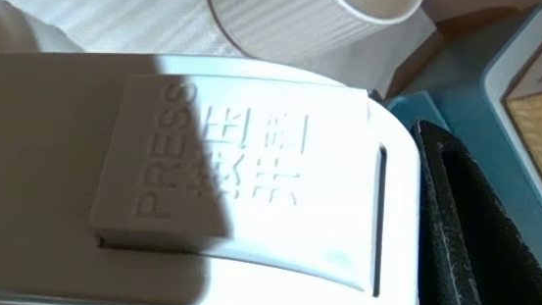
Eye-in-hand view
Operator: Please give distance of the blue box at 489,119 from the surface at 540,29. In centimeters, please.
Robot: 8.5
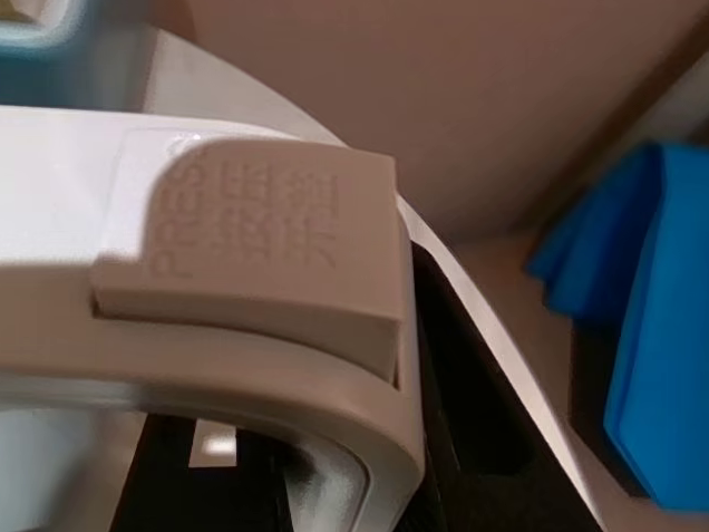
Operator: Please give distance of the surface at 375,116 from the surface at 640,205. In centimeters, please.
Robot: 18.6
